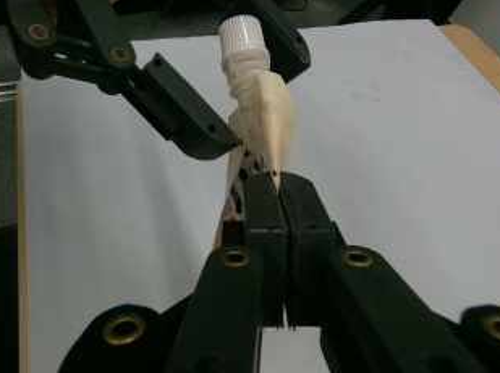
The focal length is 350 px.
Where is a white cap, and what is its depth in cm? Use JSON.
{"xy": [240, 33], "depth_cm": 12.2}
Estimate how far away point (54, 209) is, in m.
0.262
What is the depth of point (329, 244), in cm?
7.7
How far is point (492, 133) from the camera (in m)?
0.368
